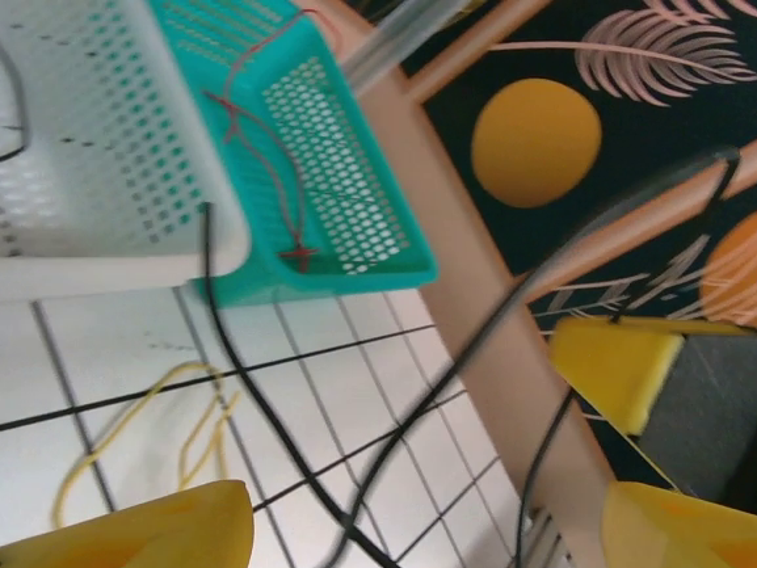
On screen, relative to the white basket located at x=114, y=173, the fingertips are lower.
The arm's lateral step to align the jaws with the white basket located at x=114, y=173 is 0.21 m to the left.
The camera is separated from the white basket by 0.34 m.
